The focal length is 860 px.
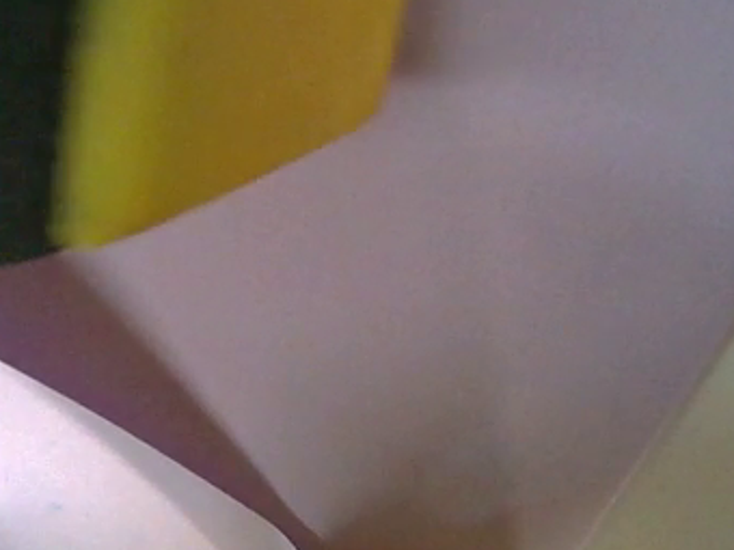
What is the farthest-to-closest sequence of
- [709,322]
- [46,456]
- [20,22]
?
[46,456], [709,322], [20,22]

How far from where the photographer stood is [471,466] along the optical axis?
89mm

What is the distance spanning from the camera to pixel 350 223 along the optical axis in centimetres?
9.4

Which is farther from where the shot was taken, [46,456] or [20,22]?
[46,456]

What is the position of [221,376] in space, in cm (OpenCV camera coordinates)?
(-1.7, 1.2, 9.9)

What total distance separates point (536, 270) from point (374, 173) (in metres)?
0.020

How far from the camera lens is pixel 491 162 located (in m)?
0.089

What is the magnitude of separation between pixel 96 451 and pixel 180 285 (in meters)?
0.024

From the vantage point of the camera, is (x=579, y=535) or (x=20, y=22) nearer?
(x=20, y=22)

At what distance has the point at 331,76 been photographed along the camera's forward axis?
0.069 m

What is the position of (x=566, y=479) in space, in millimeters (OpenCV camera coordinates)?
(20, 20, 87)

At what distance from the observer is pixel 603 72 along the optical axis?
86mm

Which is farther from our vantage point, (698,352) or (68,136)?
(698,352)

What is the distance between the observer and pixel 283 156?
0.065 metres

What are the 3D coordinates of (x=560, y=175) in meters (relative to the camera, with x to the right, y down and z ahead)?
(0.019, -0.010, 0.087)

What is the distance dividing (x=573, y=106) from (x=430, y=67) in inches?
0.60

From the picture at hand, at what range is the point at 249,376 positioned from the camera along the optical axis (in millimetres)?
97

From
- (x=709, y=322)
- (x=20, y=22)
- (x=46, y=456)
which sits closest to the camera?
(x=20, y=22)

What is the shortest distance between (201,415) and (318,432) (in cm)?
1.5

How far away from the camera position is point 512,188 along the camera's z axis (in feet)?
0.290

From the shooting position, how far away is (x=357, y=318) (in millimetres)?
93

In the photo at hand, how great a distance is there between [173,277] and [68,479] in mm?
30
